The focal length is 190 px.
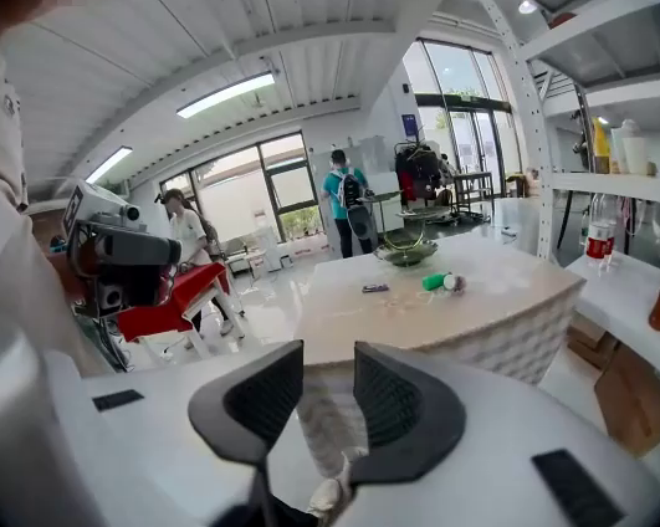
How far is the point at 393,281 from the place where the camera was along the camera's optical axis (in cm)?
58.3

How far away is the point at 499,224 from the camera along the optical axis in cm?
221.7

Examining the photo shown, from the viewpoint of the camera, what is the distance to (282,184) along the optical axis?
3.666 metres

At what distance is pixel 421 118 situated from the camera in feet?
10.679

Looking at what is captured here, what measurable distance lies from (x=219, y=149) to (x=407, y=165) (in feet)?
12.081

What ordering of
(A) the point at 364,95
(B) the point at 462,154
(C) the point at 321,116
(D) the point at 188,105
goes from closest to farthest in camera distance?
1. (D) the point at 188,105
2. (A) the point at 364,95
3. (C) the point at 321,116
4. (B) the point at 462,154

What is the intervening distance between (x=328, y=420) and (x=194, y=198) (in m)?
4.766

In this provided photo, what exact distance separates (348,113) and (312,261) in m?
2.967

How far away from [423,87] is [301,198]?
12.667ft

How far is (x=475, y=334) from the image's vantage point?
30.8 cm

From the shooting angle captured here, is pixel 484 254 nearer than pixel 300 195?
Yes

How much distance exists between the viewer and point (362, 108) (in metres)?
2.943

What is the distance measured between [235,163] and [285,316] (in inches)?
134.82

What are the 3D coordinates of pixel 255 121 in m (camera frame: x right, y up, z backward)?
(-1.415, 2.675, -2.858)

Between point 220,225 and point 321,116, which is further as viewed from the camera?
point 220,225

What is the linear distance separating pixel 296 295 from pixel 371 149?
2.690 meters

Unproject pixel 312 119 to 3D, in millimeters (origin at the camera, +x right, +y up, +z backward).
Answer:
(-330, 2718, -2997)

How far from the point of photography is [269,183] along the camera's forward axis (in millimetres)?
3600

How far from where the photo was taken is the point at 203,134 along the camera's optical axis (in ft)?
8.937

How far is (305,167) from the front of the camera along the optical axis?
3.567 meters

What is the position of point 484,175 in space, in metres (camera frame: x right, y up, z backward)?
(2.834, 1.569, -2.656)

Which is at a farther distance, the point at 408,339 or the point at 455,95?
the point at 455,95

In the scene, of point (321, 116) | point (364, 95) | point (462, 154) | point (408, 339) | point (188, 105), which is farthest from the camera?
point (462, 154)
